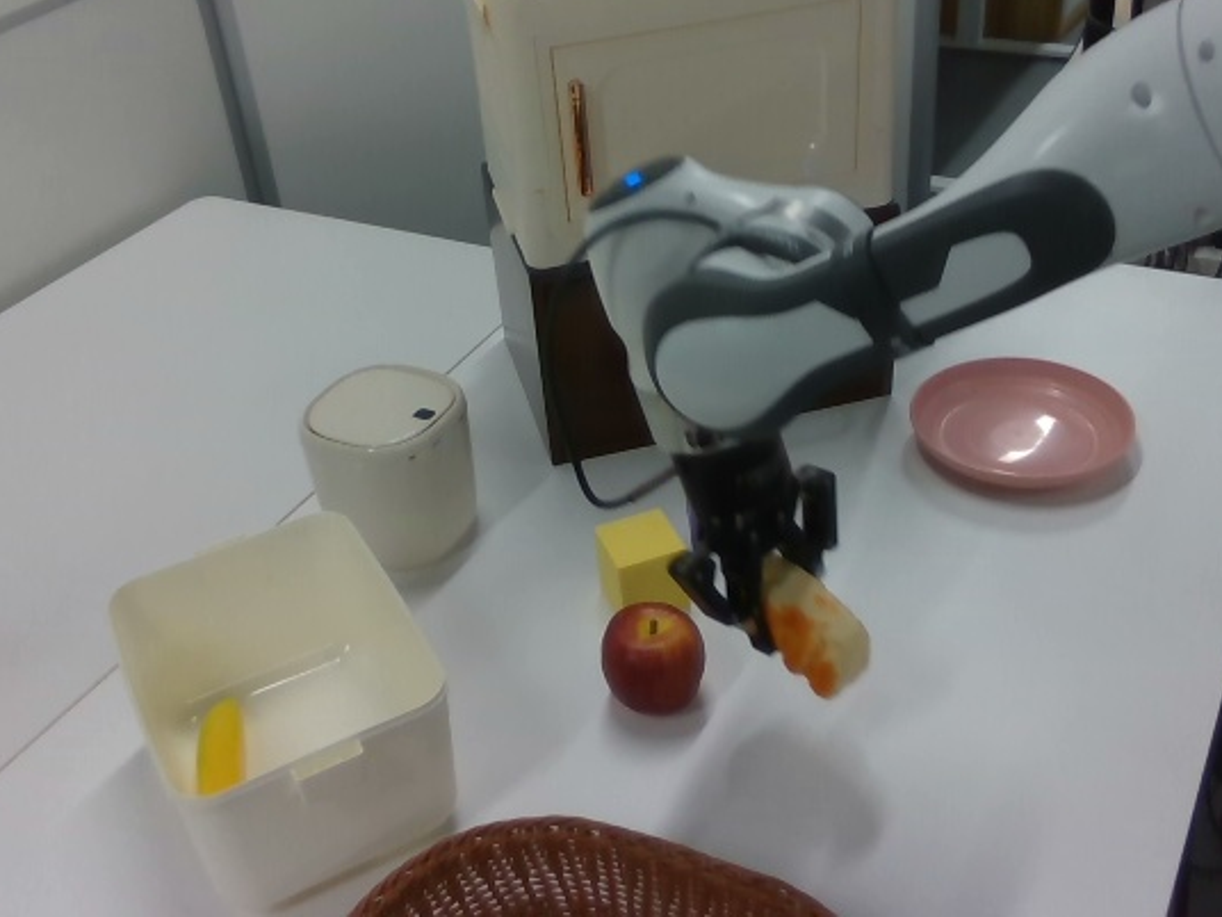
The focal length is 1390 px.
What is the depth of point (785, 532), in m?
0.95
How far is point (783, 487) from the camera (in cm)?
91.2
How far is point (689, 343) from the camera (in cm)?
72.7
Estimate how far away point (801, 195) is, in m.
0.81
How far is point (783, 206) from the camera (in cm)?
79.5
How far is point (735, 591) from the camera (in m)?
0.96
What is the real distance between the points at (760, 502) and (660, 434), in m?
0.08
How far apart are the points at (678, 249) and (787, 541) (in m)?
0.25
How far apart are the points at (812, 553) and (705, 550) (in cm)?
9.0
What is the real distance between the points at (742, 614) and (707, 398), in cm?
26.9
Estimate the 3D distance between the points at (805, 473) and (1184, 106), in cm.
41.9
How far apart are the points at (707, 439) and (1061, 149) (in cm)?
30.9
